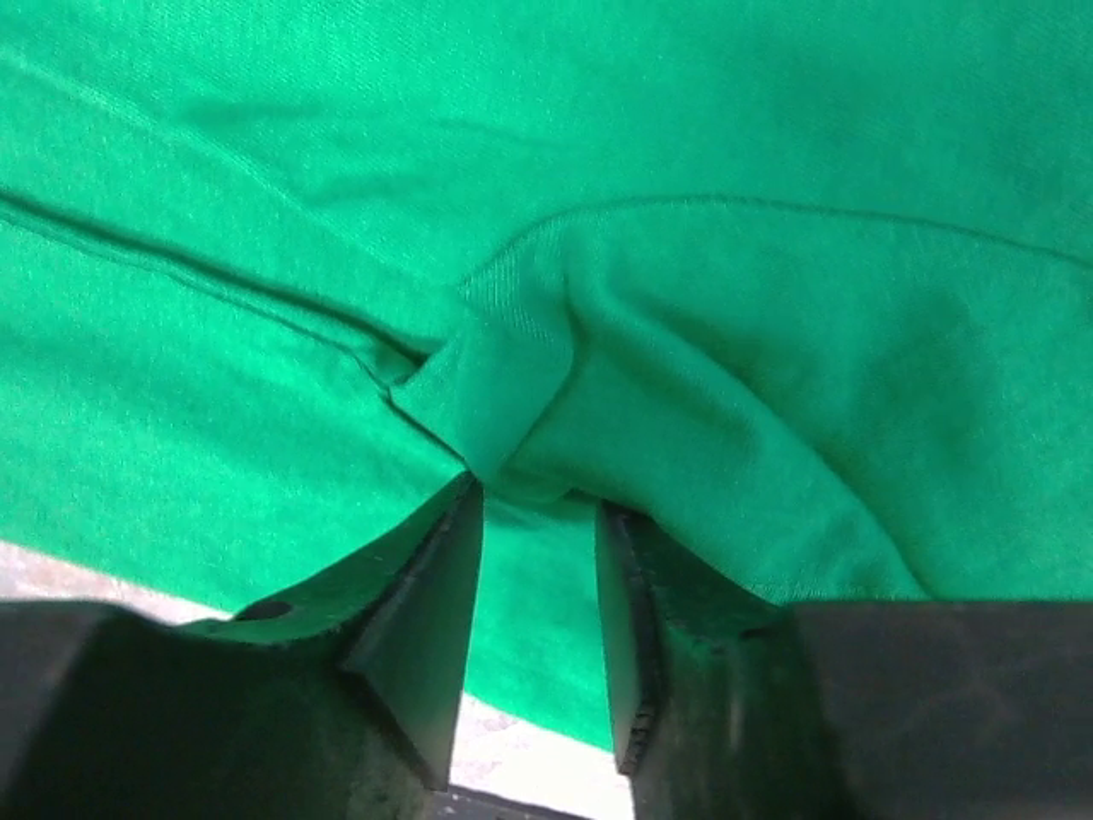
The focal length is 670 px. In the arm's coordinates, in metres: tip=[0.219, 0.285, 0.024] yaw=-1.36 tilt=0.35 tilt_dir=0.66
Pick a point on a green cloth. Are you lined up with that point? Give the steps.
Green cloth: pixel (730, 269)
Where the gripper would land: (536, 490)
Gap right in the image ~ 0.035 m
Gap up in the image ~ 0.055 m
Image right, in the arm's axes = (cos(yaw), sin(yaw)) = (cos(-1.36), sin(-1.36)) = (0.209, -0.978)
Image up, in the arm's axes = (-sin(yaw), cos(yaw)) = (0.978, 0.209)
Move = gap right * image right + gap up * image up = 0.035 * (0.209, -0.978) + 0.055 * (0.978, 0.209) = (0.061, -0.023) m
New position = tip + move = (0.219, 0.285) + (0.061, -0.023) = (0.280, 0.262) m
Distance to move = sqrt(0.061**2 + (-0.023)**2) = 0.065 m
Lined up (within 0.02 m)? 0.065 >= 0.02, so no
